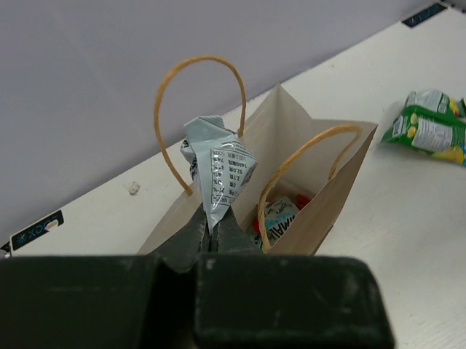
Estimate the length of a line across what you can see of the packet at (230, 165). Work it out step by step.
Physical size ≈ 2.9 cm
Edges: (192, 179), (253, 157)
Size in the image = √((253 − 192)² + (179 − 157)²) = 65 px
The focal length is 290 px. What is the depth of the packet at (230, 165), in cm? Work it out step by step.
Distance from the camera = focal length × physical size / size in the image = 290 × 2.9 / 65 = 12.9 cm
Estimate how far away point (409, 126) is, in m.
0.468
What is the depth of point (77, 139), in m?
0.498
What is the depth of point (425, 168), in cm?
49.0
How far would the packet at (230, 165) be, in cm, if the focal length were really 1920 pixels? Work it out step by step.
Distance from the camera = focal length × physical size / size in the image = 1920 × 2.9 / 65 = 85.7 cm
